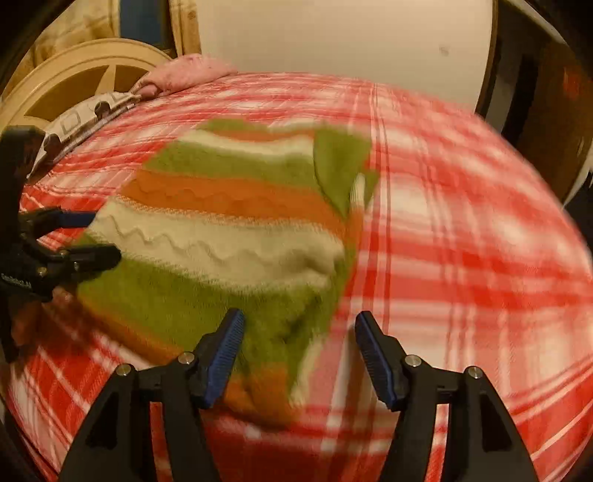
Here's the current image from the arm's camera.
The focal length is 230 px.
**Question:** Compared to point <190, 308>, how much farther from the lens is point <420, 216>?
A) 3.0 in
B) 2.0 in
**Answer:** A) 3.0 in

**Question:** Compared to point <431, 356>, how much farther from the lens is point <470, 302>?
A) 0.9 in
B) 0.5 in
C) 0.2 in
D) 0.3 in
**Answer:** A) 0.9 in

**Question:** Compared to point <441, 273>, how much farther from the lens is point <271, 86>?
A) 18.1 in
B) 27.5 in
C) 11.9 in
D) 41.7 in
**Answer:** A) 18.1 in

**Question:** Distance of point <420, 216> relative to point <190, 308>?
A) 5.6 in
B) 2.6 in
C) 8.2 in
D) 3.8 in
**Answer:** C) 8.2 in

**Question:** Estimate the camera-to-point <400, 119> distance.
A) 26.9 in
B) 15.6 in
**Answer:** B) 15.6 in

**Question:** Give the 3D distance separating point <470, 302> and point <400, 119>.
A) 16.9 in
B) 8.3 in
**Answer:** A) 16.9 in

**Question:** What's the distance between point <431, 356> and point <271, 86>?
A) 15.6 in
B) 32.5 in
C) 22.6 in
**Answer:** B) 32.5 in

